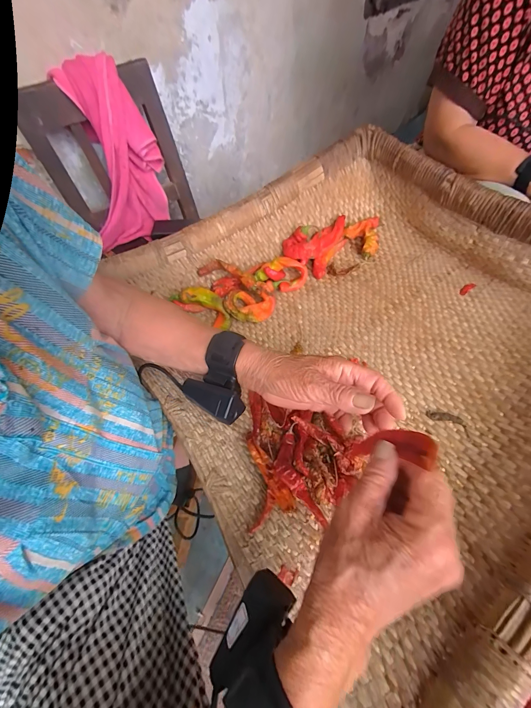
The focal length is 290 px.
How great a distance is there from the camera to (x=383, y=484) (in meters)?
0.19

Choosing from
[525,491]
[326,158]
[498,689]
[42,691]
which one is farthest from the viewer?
[326,158]

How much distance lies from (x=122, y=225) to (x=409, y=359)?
2.097ft

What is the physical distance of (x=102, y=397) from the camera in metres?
0.27

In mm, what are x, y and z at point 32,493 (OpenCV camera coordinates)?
(-169, 101, 210)

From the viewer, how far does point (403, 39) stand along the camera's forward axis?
113.2cm

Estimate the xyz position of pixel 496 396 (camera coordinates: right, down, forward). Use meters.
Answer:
(0.297, 0.054, 0.373)

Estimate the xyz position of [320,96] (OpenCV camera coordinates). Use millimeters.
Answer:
(193, -911, 1022)

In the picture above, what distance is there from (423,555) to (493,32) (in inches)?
28.03

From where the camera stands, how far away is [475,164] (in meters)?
0.51

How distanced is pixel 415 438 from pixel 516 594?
173 millimetres

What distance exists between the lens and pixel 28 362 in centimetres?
20.0

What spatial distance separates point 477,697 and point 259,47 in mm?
1217

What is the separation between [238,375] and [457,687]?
11.59 inches

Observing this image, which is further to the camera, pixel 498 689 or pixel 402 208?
pixel 402 208

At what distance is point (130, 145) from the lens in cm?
54.8

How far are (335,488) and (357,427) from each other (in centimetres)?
8.2

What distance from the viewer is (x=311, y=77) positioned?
0.97 metres

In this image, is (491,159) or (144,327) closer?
(144,327)

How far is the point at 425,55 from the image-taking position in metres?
1.21

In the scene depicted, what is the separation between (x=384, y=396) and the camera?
261 mm

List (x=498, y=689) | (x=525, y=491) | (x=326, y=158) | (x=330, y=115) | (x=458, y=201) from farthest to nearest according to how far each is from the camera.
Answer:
1. (x=330, y=115)
2. (x=326, y=158)
3. (x=458, y=201)
4. (x=525, y=491)
5. (x=498, y=689)

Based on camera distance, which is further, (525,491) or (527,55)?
(527,55)
